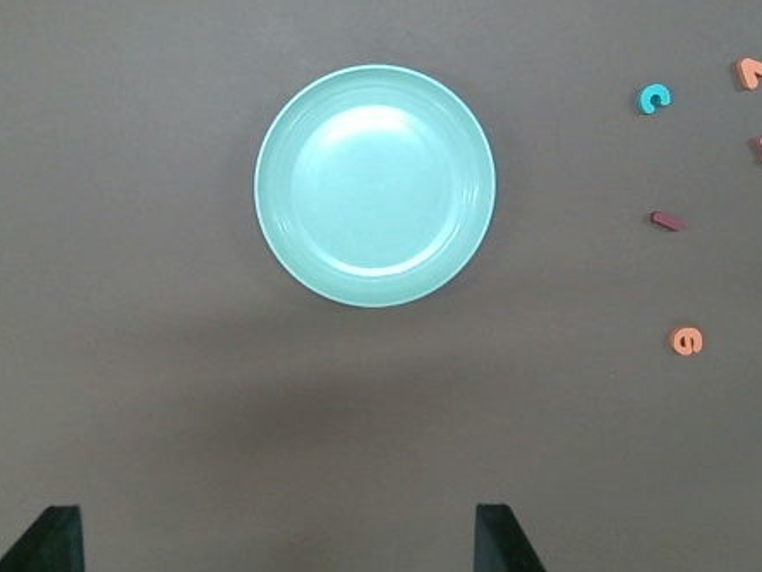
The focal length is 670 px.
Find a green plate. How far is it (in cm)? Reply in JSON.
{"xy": [376, 177], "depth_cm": 56.4}
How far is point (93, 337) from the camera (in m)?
0.59
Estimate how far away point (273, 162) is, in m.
0.55
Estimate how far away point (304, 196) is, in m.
0.56
